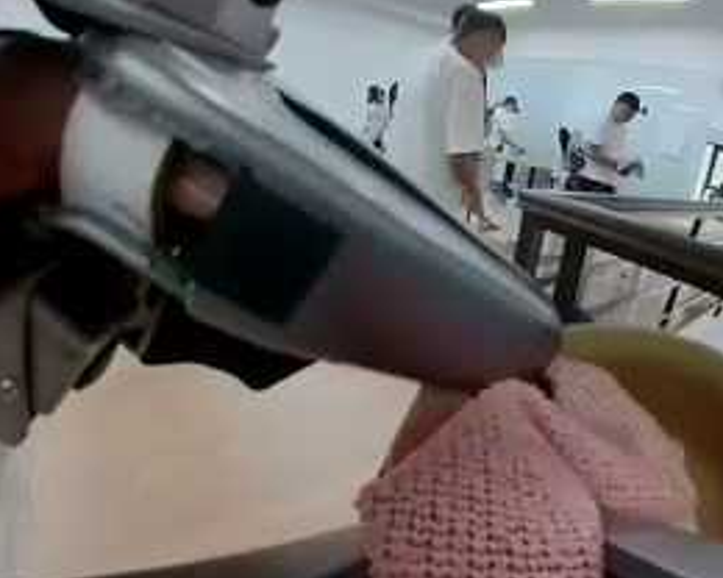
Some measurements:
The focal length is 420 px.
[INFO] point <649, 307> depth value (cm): 171
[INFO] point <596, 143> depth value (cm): 302
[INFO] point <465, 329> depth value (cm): 8
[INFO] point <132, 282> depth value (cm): 11
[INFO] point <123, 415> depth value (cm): 58
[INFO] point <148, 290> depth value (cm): 12
